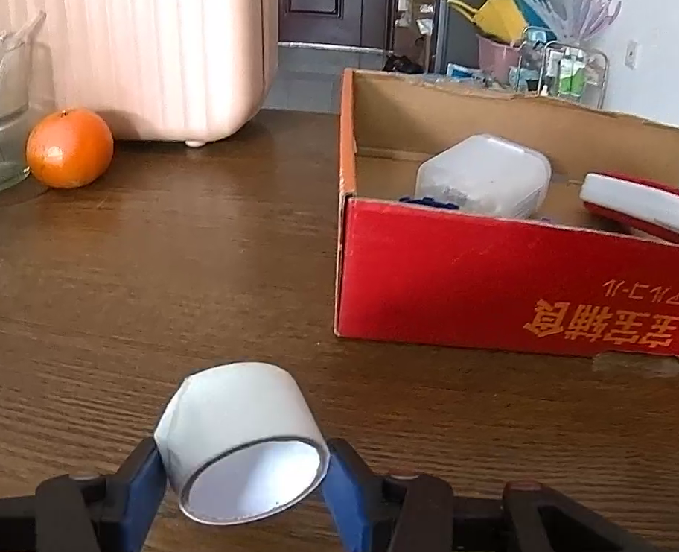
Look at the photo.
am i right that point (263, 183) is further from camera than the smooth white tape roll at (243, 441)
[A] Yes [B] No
A
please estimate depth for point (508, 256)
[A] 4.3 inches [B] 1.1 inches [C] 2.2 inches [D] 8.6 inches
D
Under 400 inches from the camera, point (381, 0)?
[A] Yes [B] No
A
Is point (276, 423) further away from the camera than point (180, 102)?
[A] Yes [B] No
B
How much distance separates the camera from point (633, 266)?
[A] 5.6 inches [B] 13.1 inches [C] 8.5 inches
C
